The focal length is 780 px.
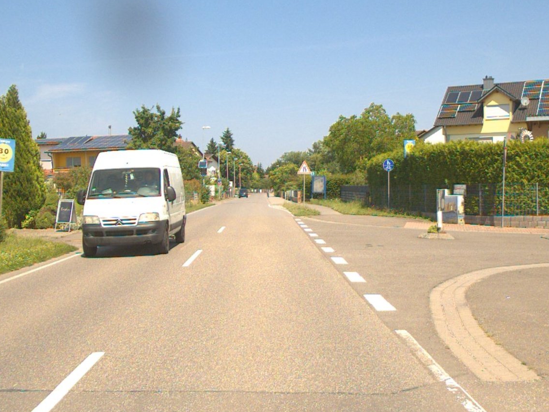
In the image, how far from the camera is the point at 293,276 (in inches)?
533

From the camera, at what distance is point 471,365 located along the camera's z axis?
6.87 m

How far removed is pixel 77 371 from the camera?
650 centimetres

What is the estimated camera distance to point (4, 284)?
12.9 meters

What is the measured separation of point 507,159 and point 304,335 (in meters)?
25.0

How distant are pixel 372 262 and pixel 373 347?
8.45 metres

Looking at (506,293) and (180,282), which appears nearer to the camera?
(506,293)

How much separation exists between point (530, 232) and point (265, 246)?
1221cm

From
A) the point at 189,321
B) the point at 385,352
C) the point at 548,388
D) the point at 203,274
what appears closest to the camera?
the point at 548,388

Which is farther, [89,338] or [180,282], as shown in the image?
[180,282]

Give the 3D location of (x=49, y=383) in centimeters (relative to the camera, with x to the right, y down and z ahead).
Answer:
(-175, 131, 611)

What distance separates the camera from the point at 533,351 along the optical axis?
721 centimetres

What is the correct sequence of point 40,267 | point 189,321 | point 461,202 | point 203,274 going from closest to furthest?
1. point 189,321
2. point 203,274
3. point 40,267
4. point 461,202

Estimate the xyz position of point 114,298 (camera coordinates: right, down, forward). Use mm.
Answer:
(-2216, 1222, 10842)

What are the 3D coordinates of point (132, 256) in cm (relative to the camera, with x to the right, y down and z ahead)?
(-326, 109, 1801)

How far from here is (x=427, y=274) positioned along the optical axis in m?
14.0

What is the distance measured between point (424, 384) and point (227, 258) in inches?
430

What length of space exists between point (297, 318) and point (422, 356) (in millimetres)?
2425

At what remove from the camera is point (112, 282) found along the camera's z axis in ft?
41.5

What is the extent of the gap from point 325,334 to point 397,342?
819 mm

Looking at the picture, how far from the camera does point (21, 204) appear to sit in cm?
3199

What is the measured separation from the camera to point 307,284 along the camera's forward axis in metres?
12.4
